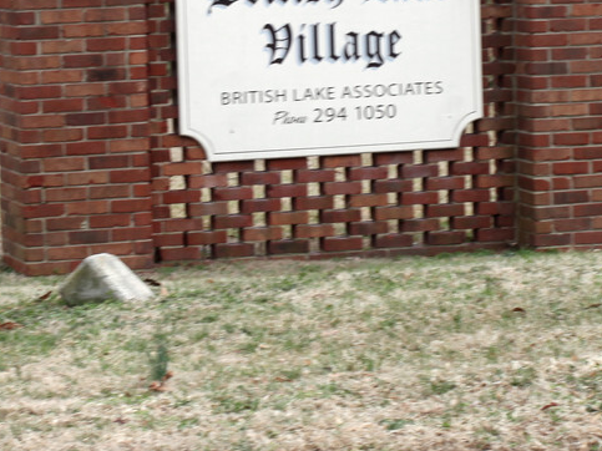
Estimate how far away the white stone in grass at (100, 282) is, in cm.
631.6
